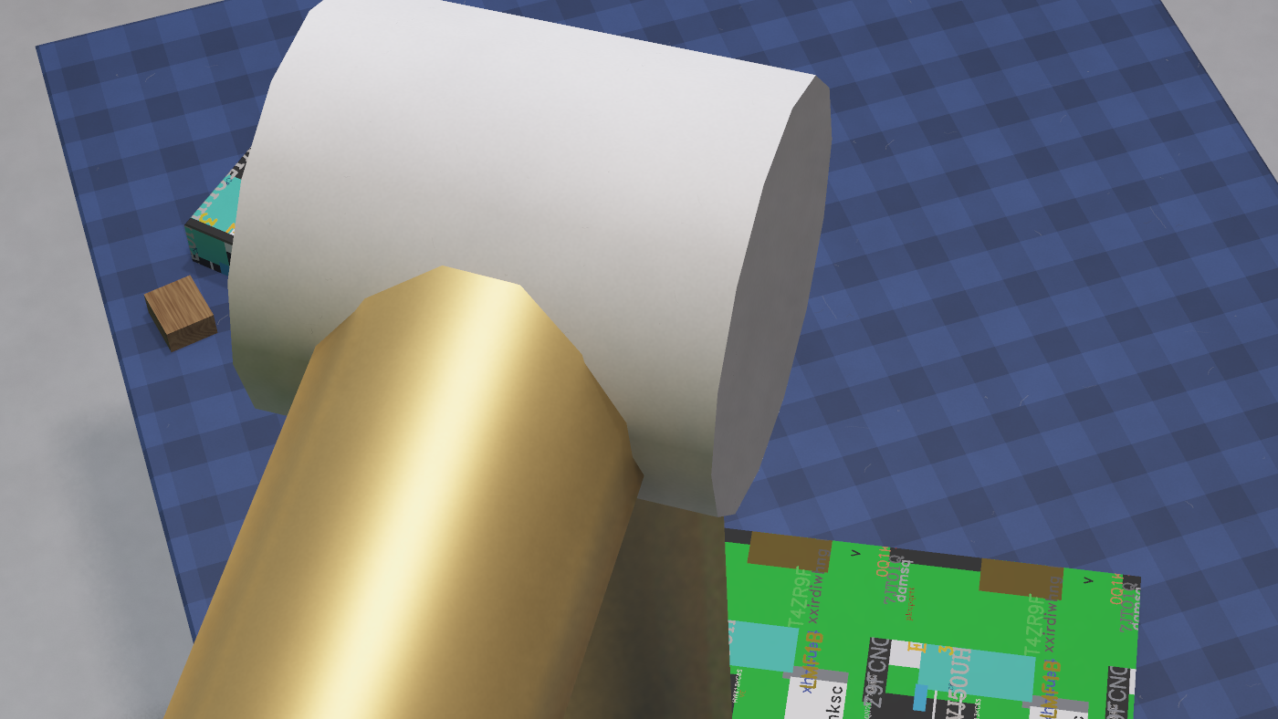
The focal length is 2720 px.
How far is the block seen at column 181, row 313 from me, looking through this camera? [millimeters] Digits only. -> 1295
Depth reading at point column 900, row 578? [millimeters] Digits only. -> 1191
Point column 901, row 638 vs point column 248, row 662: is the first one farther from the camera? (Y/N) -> Y.
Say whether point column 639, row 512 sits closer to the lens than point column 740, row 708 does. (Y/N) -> Y.
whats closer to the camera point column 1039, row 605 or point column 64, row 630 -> point column 1039, row 605
